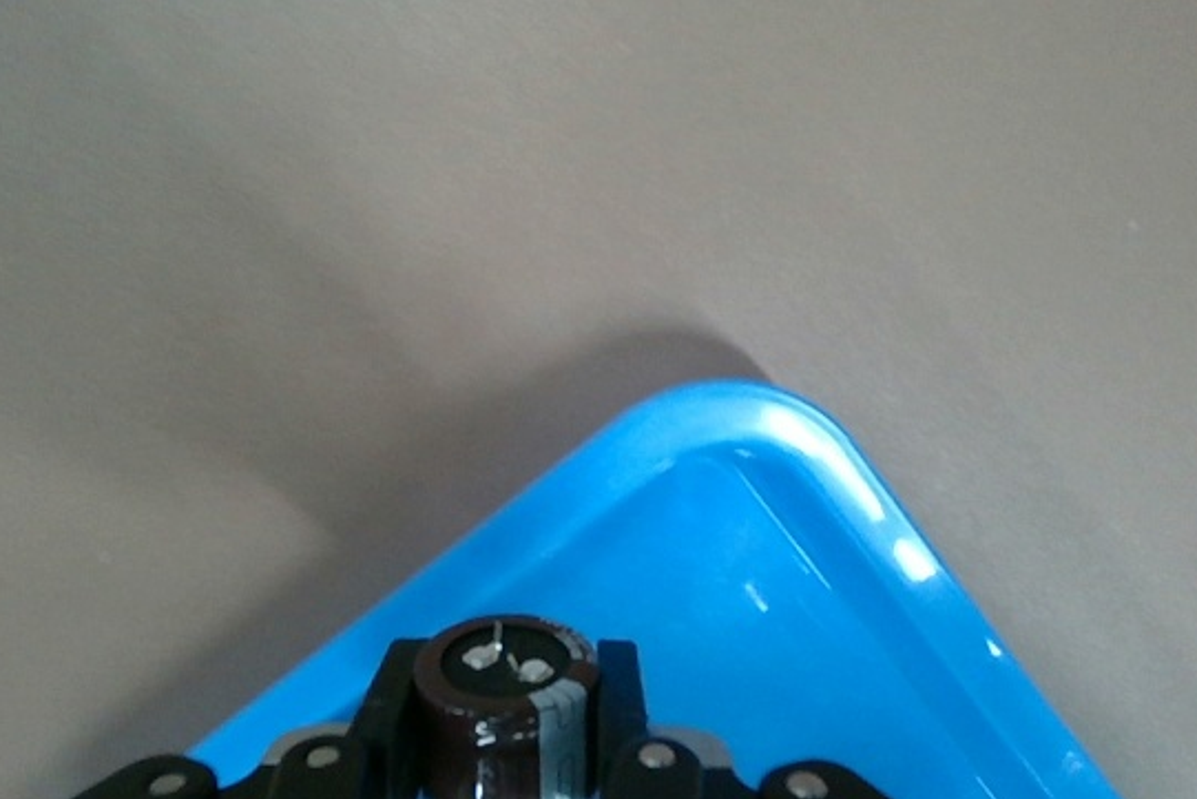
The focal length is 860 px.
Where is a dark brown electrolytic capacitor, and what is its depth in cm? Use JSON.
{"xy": [505, 685], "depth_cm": 13.4}
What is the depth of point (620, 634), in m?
0.23
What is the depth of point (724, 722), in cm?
23.2
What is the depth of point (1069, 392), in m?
0.22
